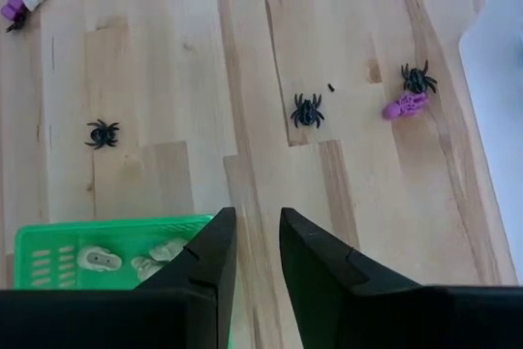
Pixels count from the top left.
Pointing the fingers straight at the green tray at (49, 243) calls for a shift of 15 centimetres left and 8 centimetres down.
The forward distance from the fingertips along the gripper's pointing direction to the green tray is 11 centimetres.
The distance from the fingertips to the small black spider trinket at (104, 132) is 22 centimetres.
